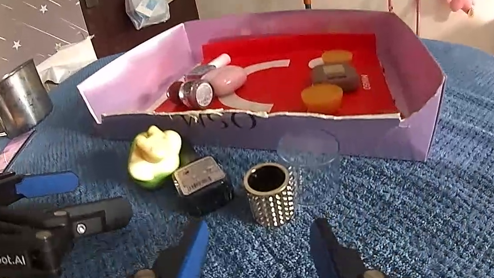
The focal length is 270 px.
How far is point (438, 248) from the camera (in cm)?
12.3
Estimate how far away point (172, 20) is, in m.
1.232
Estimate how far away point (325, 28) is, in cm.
33.2
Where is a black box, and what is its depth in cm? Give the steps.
Pixel: (202, 188)
Endpoints: (180, 198), (225, 173)
Size in the image = √((225 - 180)² + (198 - 173)²) = 51 px
Physical size ≈ 3.2 cm
Distance from the camera = focal length × physical size / size in the image = 270 × 3.2 / 51 = 16.9 cm
